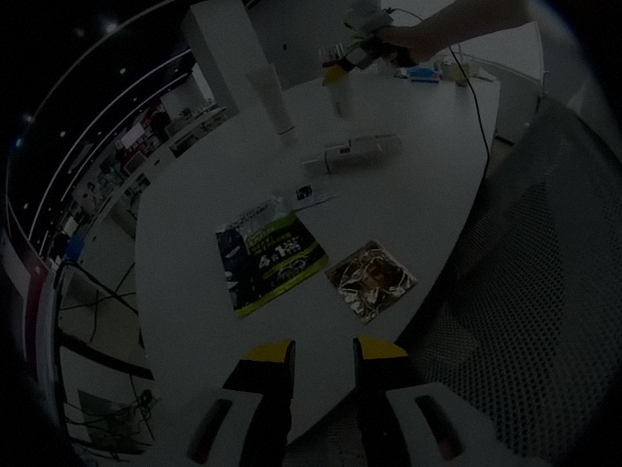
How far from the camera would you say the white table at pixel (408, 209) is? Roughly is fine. 218 mm
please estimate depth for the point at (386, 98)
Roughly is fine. 484 mm
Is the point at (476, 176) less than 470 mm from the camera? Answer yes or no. yes
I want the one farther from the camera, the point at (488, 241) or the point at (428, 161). the point at (428, 161)
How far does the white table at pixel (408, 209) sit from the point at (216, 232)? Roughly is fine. 270 mm
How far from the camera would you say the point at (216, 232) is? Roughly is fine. 285 mm
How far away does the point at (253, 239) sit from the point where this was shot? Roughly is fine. 250 mm
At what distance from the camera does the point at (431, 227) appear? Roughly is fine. 197 mm
